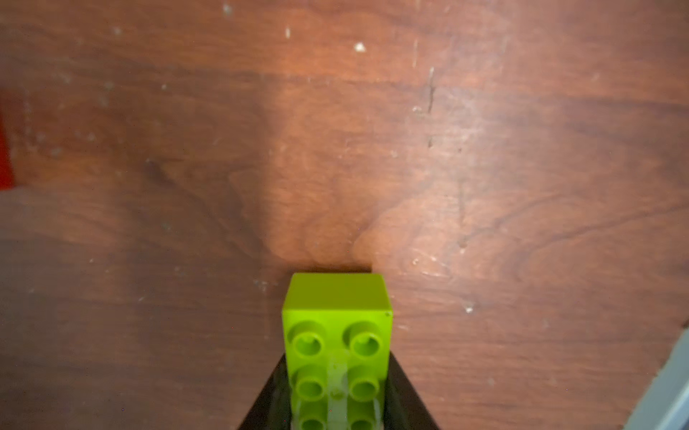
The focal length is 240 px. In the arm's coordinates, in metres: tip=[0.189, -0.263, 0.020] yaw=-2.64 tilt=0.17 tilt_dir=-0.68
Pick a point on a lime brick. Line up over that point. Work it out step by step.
Lime brick: at (337, 327)
Where the gripper would land: (339, 358)
Offset right in the image ≈ 0.000 m
Offset up in the image ≈ 0.026 m
Image right, in the arm's axes = (cos(yaw), sin(yaw)) = (cos(-2.64), sin(-2.64)) = (-0.877, -0.481)
Image up, in the arm's axes = (-sin(yaw), cos(yaw)) = (0.481, -0.877)
Move = offset right × image right + offset up × image up = 0.000 × (-0.877, -0.481) + 0.026 × (0.481, -0.877) = (0.013, -0.023) m
Goal = tip + move = (0.189, -0.263) + (0.013, -0.023) = (0.202, -0.286) m
Length of the move = √(0.013² + (-0.023)²) = 0.026 m
Lined up already (within 0.02 m)? 0.026 ≥ 0.02, so no
